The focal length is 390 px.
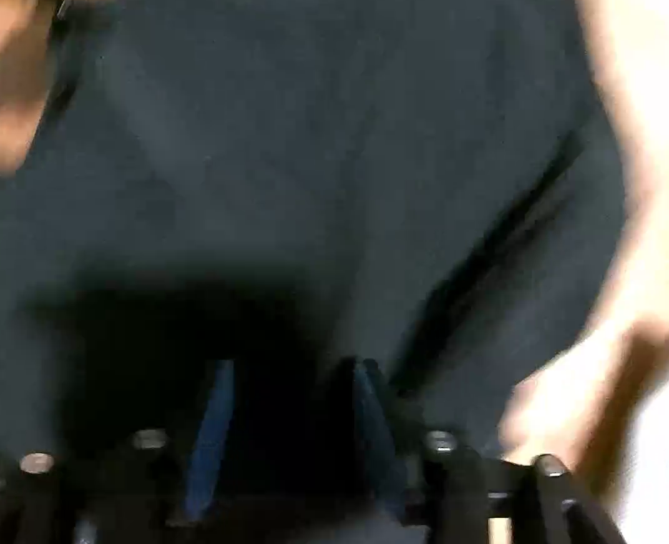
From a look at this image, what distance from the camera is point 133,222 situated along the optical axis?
0.13m

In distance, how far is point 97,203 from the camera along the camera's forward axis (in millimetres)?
128

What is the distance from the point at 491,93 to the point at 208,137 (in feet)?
0.40

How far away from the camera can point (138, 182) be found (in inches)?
5.12

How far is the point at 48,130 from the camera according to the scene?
126mm

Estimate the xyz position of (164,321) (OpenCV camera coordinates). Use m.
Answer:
(-0.059, 0.018, 0.125)

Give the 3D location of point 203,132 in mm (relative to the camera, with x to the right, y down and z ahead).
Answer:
(-49, -53, 133)

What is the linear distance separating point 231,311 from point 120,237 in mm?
52

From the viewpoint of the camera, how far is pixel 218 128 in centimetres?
13.4

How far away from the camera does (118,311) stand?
0.12 meters

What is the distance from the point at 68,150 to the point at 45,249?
4.3 cm

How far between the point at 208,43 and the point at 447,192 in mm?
116

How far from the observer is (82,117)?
0.13m

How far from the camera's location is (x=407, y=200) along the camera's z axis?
13.8 centimetres

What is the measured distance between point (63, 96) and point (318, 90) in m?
0.11

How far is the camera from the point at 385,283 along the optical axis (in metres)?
0.13

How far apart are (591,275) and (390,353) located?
94 mm

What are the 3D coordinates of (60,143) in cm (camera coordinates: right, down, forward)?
(-11.5, -5.5, 12.7)
